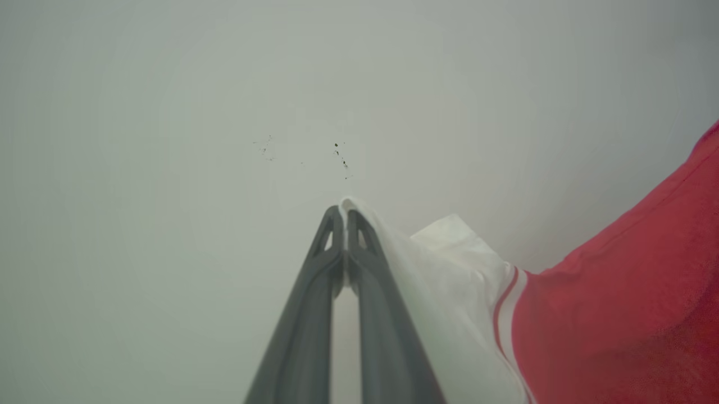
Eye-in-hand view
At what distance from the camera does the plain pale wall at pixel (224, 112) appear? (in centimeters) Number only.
42
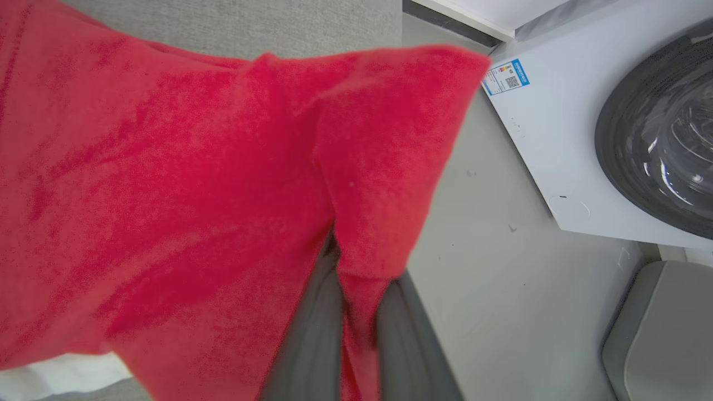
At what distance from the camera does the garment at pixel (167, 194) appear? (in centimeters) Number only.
12
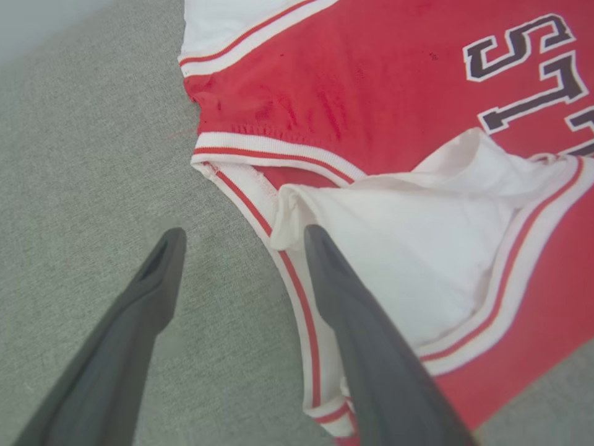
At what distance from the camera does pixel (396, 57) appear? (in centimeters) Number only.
18
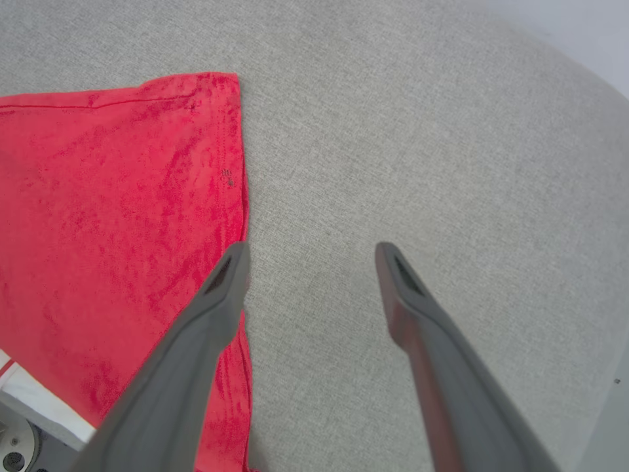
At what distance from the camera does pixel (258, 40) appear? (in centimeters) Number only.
25
